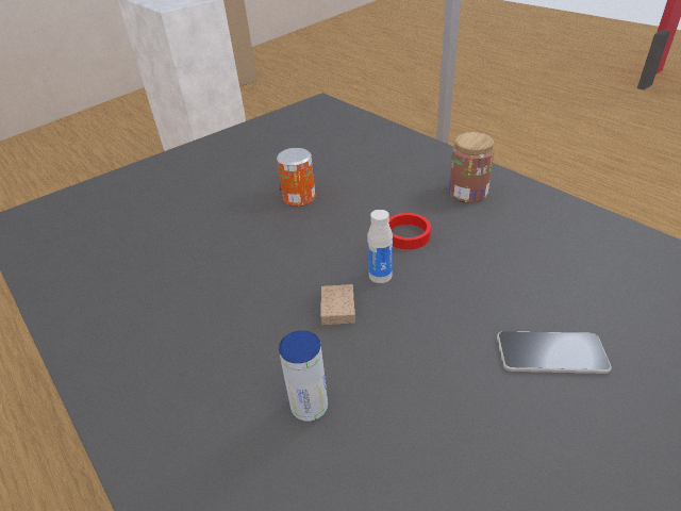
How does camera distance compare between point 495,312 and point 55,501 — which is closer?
point 495,312

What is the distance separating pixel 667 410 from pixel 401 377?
358 millimetres

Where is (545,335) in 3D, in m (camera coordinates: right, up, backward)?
(0.317, -0.125, -0.775)

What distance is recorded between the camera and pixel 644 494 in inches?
23.26

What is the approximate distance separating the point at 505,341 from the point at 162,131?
1898 mm

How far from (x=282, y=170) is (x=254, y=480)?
630 mm

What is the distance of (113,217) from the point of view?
3.668ft

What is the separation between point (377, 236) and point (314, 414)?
0.310 metres

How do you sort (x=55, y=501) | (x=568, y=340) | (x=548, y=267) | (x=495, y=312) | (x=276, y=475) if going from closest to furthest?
(x=276, y=475)
(x=568, y=340)
(x=495, y=312)
(x=548, y=267)
(x=55, y=501)

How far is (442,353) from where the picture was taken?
2.524 feet

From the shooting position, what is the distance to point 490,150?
3.318 ft

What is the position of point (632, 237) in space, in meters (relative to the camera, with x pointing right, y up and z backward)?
(0.561, 0.034, -0.959)

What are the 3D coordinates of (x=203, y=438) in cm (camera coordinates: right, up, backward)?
(-18.6, -24.9, -68.1)

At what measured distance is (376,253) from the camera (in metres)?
0.859

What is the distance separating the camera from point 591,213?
102.8 centimetres

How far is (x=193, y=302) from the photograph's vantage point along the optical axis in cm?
88.9

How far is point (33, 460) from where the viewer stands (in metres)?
1.480

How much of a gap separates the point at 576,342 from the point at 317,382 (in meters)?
0.407

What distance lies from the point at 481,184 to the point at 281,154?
0.428m

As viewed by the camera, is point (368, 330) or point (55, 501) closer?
point (368, 330)

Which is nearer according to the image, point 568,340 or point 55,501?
point 568,340

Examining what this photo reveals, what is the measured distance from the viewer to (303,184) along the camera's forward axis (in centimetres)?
107.4

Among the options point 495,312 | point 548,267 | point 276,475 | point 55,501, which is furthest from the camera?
point 55,501
